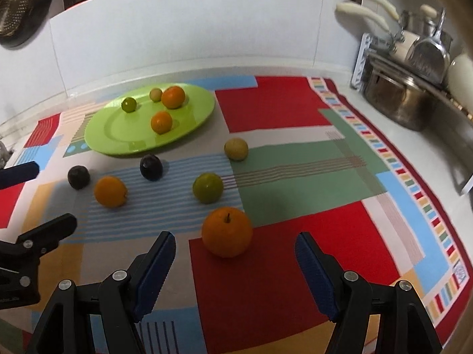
the green plate depth value = 26.7 centimeters
the tan fruit at x=236, y=149 est. width = 2.8 centimeters
width of the green fruit at x=207, y=188 in scene = 3.0 centimeters
closer: the stemmed orange or the green fruit at x=207, y=188 = The stemmed orange
depth reading for the tan fruit at x=236, y=149 = 22.5 centimeters
the colourful patchwork mat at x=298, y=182 z-depth = 21.8 centimeters
